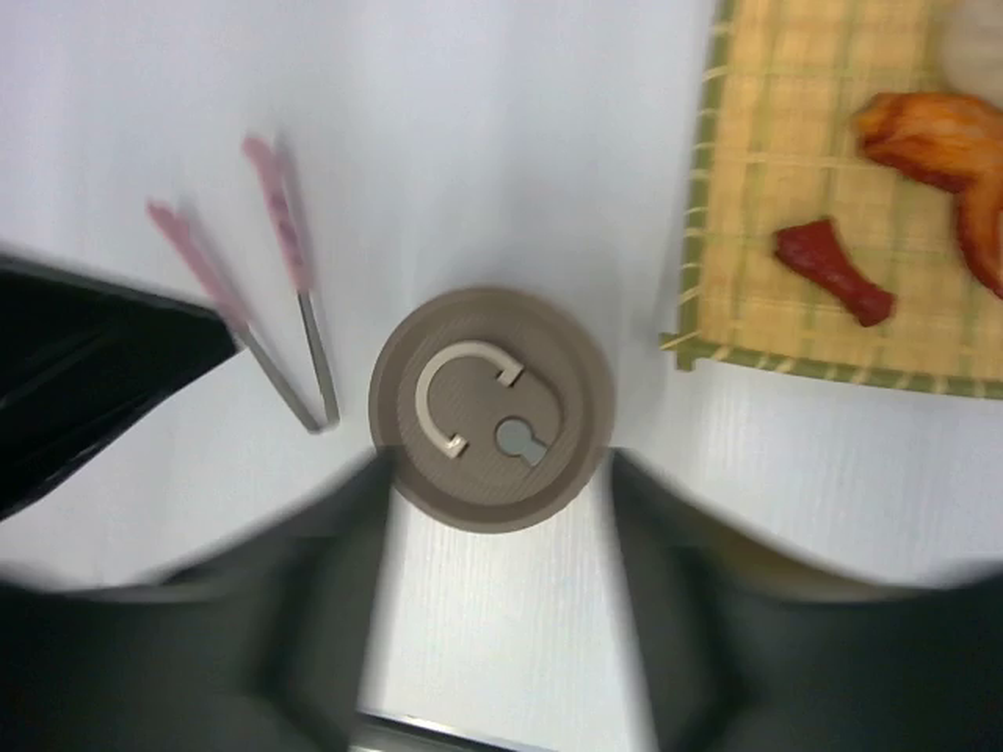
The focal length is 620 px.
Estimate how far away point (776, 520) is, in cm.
31.1
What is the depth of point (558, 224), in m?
0.335
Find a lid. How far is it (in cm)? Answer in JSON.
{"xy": [492, 387], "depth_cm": 28.5}
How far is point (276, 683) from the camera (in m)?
0.066
